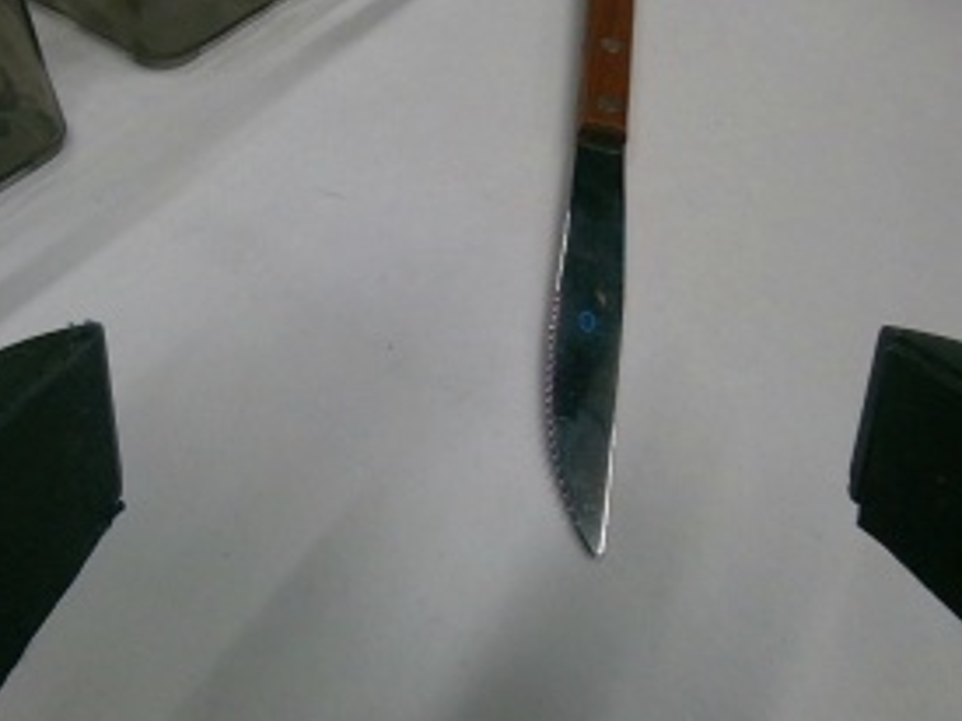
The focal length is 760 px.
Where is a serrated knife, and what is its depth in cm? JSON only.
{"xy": [592, 257], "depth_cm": 17.5}
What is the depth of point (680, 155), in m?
0.206
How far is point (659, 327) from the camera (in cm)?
17.0
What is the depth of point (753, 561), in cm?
13.9
